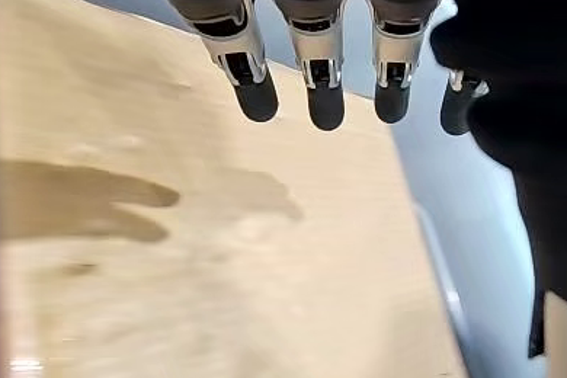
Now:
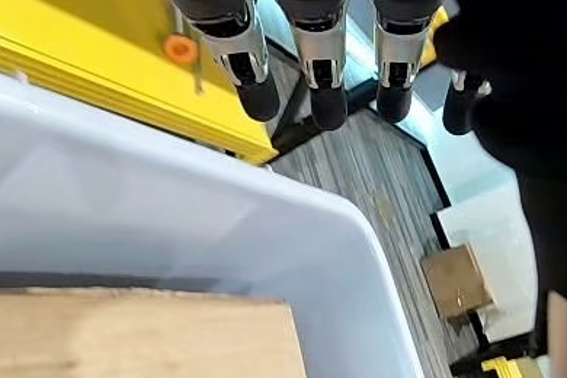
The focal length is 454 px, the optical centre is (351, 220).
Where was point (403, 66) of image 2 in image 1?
on the gripper
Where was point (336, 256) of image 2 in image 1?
hidden
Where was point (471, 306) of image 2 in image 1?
hidden
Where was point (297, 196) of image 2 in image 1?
out of view
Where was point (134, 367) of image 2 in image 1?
hidden
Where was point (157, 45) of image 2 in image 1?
out of view
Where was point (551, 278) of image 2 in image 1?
on the gripper
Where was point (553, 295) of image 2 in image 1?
on the gripper
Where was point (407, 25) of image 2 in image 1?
on the gripper
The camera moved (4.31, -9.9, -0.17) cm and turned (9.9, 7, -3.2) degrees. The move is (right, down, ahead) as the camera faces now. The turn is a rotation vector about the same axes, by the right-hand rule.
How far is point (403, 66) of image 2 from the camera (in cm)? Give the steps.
Match in image 1: it moves with the camera, so can't triangulate
Estimated depth ≈ 16.5 cm
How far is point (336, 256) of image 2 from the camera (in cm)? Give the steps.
Match in image 1: hidden, so can't triangulate
Estimated depth ≈ 36.5 cm
